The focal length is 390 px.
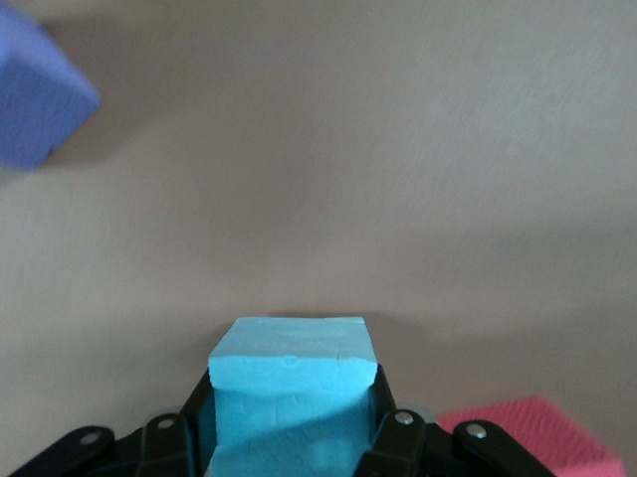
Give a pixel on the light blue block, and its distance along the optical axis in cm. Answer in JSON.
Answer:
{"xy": [291, 393], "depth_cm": 13.2}

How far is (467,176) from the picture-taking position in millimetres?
206

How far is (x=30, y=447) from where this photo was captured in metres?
0.223

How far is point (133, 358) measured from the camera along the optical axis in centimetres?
21.9

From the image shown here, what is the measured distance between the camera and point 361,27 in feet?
0.683

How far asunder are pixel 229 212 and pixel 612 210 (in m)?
0.206

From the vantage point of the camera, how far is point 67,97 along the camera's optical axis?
193mm

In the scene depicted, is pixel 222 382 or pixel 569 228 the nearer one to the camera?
pixel 222 382

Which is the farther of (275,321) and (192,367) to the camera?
(192,367)

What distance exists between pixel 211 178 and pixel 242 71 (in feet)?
0.203

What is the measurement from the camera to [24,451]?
223mm

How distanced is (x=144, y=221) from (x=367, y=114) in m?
0.138

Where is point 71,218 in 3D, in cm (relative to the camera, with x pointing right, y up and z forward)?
(-14.4, 1.3, 22.0)

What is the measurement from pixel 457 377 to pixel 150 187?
0.654 feet

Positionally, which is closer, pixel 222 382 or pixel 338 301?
pixel 222 382

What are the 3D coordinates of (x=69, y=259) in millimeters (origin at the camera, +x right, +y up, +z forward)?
(-145, -11, 220)

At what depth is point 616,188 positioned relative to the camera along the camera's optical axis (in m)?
0.202

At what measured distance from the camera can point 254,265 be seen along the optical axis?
0.214 m

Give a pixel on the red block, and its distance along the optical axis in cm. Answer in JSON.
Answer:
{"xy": [542, 437], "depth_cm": 17.0}
